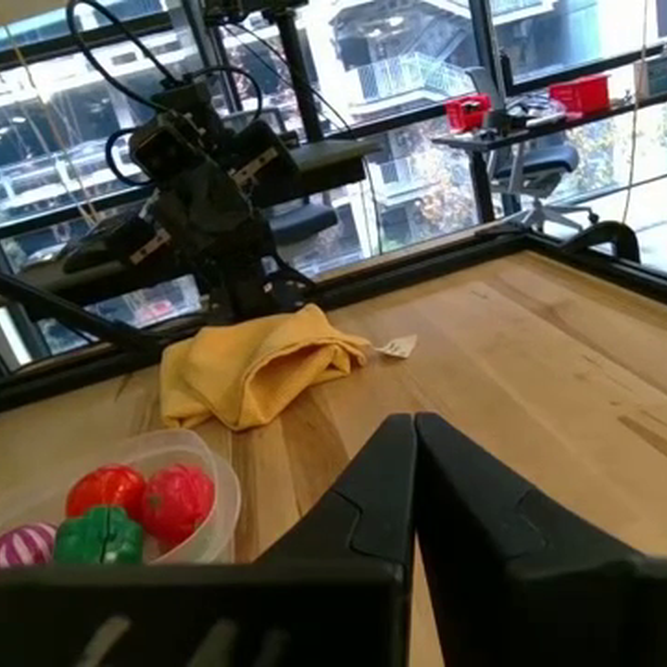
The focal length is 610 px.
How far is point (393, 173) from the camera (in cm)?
348.7
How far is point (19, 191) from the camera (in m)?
3.278
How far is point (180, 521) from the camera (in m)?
0.366
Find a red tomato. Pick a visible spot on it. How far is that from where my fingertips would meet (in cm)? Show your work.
Where the fingertips would meet: pixel (420, 438), depth ~ 10.9 cm
Red tomato: pixel (113, 484), depth ~ 37.7 cm
Forward = object depth - fingertip depth = 37.7 - 10.9 = 26.8 cm
Right of the fingertips ~ -16.6 cm
Down from the fingertips ~ 7.5 cm
Total distance = sqrt(forward**2 + right**2 + down**2) = sqrt(26.8**2 + (-16.6)**2 + 7.5**2) = 32.4 cm
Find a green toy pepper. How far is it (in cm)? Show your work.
Location: (100, 538)
Edge pixels: (58, 534), (143, 534)
Size in pixels = 143 - 58 = 85 px
True size ~ 4.4 cm
Distance from the camera = focal length * true size / size in pixels = 610 * 4.4 / 85 = 31.6 cm
